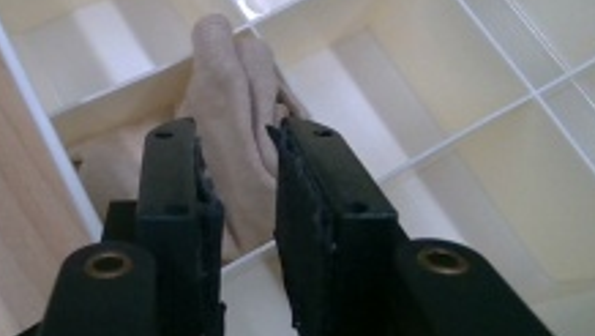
Tell me the distance from the camera to the spot at pixel (438, 72). (Unit: cm) Number only.
=> 21.6
At what distance from the camera does the spot at pixel (25, 274) appear in cm? Number only.
=> 18.2
The spot at pixel (176, 91) vs the spot at pixel (397, 23), which is nearer the lens?
=> spot at pixel (176, 91)
